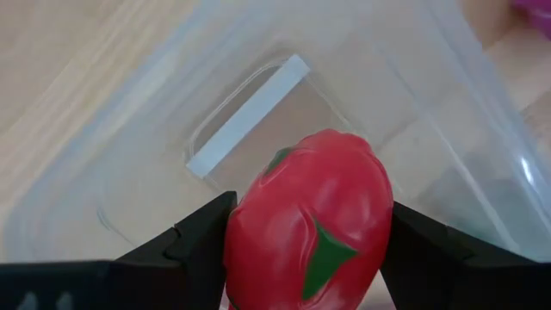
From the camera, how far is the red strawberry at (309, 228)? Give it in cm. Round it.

I'd say 7 cm.

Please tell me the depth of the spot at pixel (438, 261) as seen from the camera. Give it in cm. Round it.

Estimated at 6 cm.

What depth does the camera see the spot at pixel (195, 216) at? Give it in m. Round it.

I'd say 0.08 m.

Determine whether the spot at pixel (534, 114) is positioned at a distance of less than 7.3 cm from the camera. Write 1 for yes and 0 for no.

0

